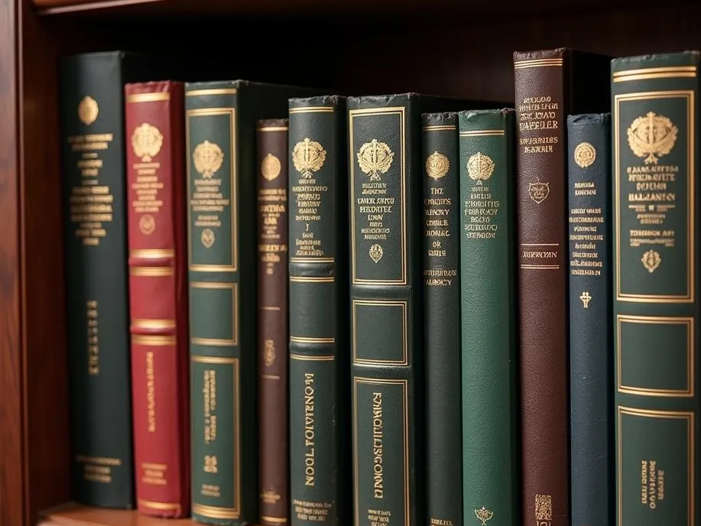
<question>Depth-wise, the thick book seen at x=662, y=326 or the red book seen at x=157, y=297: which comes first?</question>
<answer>Between the red book seen at x=157, y=297 and the thick book seen at x=662, y=326, the nearer to the camera turns out to be the thick book.</answer>
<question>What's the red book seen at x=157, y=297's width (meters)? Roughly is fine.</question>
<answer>A gripper closing on the red book seen at x=157, y=297 needs an opening of about 0.03 meters.</answer>
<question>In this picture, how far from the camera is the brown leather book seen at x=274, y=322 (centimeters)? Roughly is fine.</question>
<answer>The camera sees the brown leather book seen at x=274, y=322 at a depth of 87 centimeters.</answer>
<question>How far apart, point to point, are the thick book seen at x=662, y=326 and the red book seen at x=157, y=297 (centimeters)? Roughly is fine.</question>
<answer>The segment joining the thick book seen at x=662, y=326 and the red book seen at x=157, y=297 has a length of 30 centimeters.</answer>
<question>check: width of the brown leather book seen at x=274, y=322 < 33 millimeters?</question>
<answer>yes</answer>
